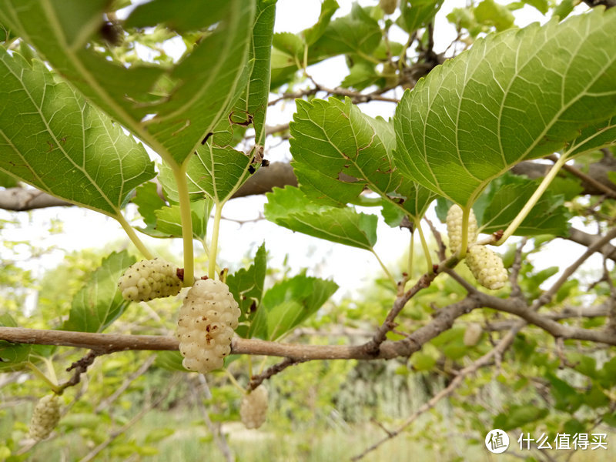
approx. length of the unripe mulberry fruit at [206, 326]: 2.5 centimeters
closer to camera (the unripe mulberry fruit at [206, 326] vs the small green leaf at [320, 219]): the unripe mulberry fruit
measured depth of the large green leaf at [349, 156]: 15.4 centimeters
the large green leaf at [349, 156] ↔ the small green leaf at [320, 219] distance: 3.8 centimeters
the unripe mulberry fruit at [206, 326] width: 1.5 centimeters
